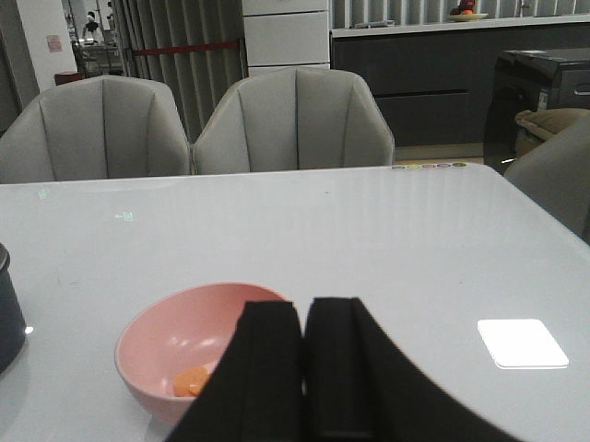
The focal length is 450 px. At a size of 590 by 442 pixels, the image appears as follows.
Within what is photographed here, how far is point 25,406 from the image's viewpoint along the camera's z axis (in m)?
0.363

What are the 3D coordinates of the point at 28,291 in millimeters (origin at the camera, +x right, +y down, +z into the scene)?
(-310, 92, 523)

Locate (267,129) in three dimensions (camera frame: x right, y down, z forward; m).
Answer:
(-0.078, -0.207, 1.133)

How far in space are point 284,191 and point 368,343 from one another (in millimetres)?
699

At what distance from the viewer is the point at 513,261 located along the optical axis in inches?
20.58

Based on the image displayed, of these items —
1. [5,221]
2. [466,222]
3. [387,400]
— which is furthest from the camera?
[5,221]

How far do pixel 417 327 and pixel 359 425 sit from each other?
36.8 cm

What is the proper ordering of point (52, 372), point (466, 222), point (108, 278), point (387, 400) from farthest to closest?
point (466, 222) > point (108, 278) > point (52, 372) > point (387, 400)

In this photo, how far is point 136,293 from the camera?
507mm

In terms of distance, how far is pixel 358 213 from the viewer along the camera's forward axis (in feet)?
2.221

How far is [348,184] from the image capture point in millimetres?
792

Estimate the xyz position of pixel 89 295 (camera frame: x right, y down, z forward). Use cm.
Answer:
(-23.4, 9.4, 50.9)

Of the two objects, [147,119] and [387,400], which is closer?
[387,400]

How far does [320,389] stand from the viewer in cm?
8.5

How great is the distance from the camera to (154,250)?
60.7 cm

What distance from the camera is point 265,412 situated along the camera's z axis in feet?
0.240

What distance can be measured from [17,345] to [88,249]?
0.221 meters

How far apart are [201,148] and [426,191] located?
1.828ft

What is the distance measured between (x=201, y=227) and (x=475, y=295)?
1.264 ft

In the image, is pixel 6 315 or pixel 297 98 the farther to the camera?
pixel 297 98

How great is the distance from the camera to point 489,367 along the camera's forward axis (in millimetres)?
373

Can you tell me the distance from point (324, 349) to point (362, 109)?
100.6 centimetres

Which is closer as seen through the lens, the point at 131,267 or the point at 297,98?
the point at 131,267
